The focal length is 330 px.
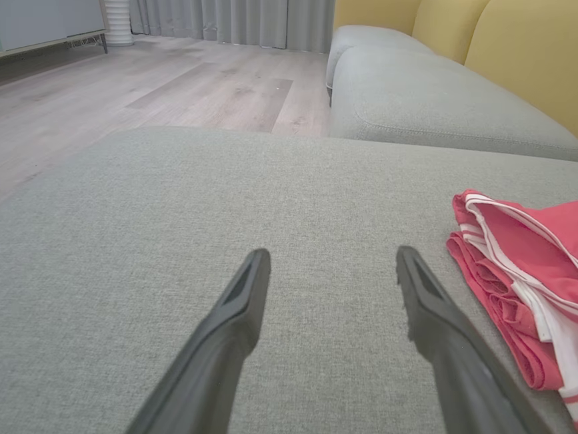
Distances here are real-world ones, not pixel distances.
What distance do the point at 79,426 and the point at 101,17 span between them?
3.203 metres

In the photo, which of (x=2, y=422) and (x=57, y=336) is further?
(x=57, y=336)

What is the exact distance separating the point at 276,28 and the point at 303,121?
90.64 inches

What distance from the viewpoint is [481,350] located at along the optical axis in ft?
0.206

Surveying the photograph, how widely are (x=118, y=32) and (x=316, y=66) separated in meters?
1.675

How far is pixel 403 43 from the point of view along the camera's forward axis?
5.827 feet

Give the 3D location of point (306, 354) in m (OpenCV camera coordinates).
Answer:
(0.010, 0.082, 0.193)

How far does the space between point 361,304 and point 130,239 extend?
187mm

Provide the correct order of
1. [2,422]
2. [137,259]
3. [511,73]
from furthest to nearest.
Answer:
[511,73], [137,259], [2,422]

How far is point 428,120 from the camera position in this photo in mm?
670

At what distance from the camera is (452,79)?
3.145ft

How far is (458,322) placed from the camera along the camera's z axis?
0.228 ft

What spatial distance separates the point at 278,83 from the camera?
2238 mm

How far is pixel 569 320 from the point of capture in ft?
0.580

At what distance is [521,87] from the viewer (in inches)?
38.87

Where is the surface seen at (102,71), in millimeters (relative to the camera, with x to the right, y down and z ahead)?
(-1185, -926, 2236)

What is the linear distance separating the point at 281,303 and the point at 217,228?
9.7cm

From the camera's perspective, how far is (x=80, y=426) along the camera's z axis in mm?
168

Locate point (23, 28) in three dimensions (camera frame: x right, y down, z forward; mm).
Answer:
(-1472, -1046, 1946)

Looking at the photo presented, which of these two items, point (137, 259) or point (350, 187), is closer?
point (137, 259)

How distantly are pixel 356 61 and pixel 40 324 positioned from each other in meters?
1.211

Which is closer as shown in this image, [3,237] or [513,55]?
[3,237]

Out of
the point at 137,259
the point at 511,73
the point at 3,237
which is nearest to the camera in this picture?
the point at 137,259
